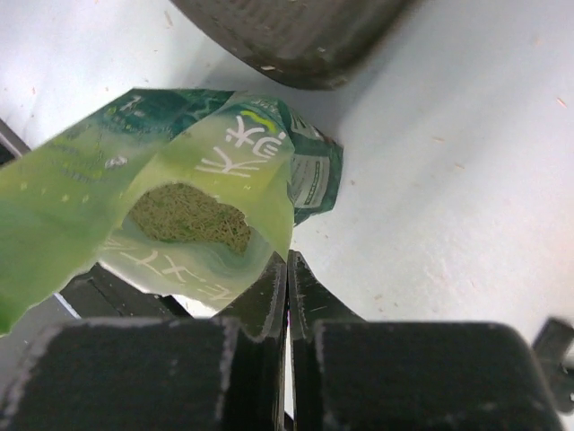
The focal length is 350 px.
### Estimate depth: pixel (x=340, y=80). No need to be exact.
Its depth is about 26cm.

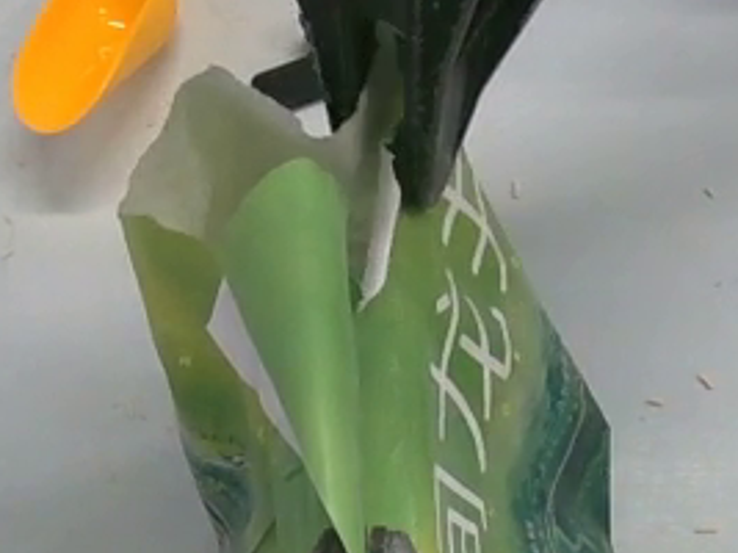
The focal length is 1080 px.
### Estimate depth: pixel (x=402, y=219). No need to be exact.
Its depth is about 24cm.

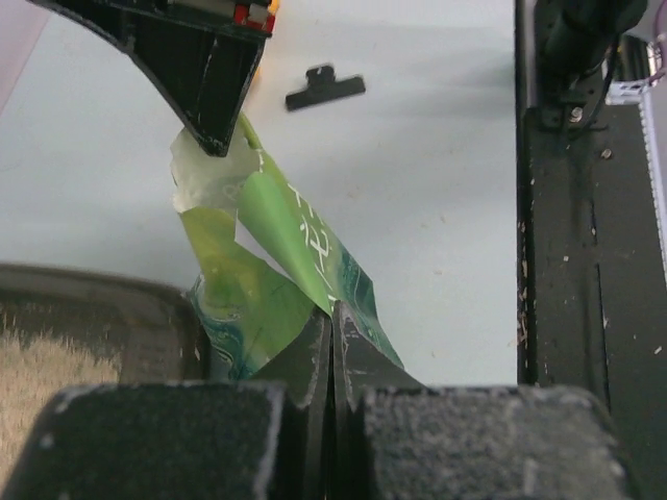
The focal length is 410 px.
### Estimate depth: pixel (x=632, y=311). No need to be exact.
Its depth is about 38cm.

